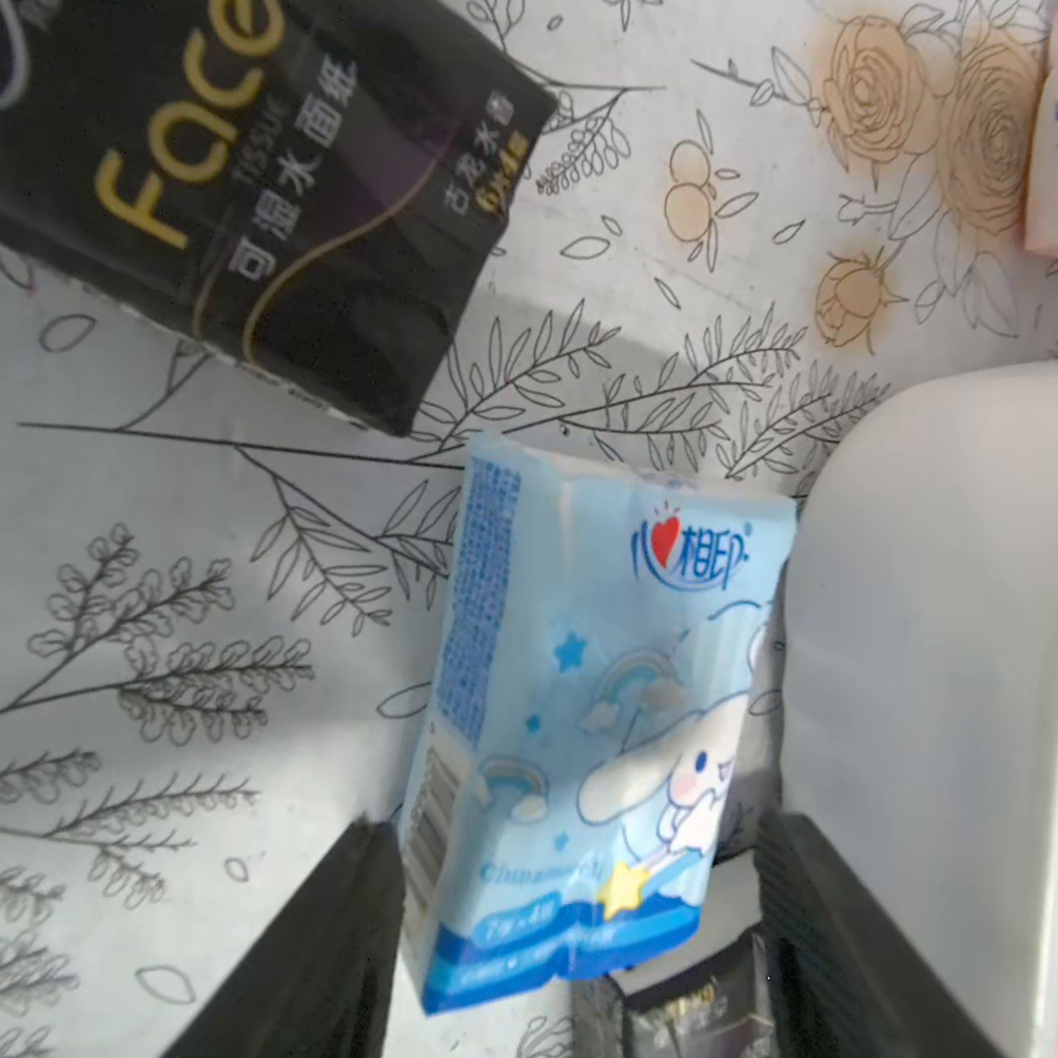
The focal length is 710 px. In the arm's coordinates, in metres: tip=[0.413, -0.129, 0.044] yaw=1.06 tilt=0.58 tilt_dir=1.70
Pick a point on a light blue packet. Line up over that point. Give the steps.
Light blue packet: pixel (605, 705)
Where the gripper would land: (555, 832)
Error right in the picture ~ 0.008 m
Error up in the picture ~ 0.017 m
Picture right, in the arm's axes = (cos(yaw), sin(yaw)) = (cos(1.06), sin(1.06)) = (0.489, 0.872)
Picture up, in the arm's axes = (-sin(yaw), cos(yaw)) = (-0.872, 0.489)
Move = error right * picture right + error up * picture up = 0.008 * (0.489, 0.872) + 0.017 * (-0.872, 0.489) = (-0.011, 0.015) m
Goal = tip + move = (0.413, -0.129) + (-0.011, 0.015) = (0.402, -0.114) m
Length of the move = sqrt((-0.011)**2 + 0.015**2) = 0.019 m
Lined up before moving (within 0.02 m)? 0.019 < 0.02, so yes
